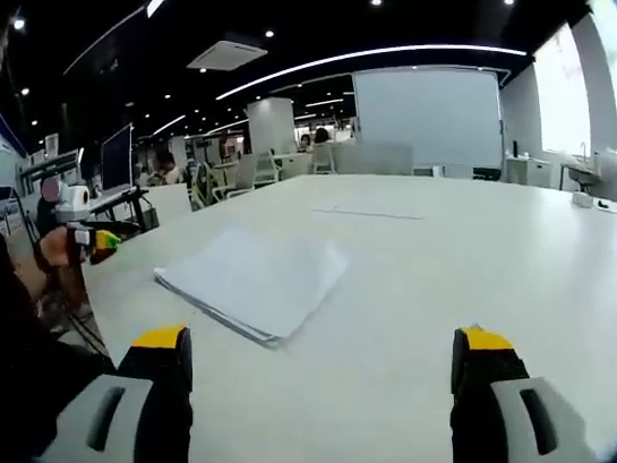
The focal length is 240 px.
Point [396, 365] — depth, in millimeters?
174
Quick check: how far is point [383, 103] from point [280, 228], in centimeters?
108.9
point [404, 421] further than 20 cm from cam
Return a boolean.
false
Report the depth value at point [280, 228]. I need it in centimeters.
54.6
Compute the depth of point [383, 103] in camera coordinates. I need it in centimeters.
118.7
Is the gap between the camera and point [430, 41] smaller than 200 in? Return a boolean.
true
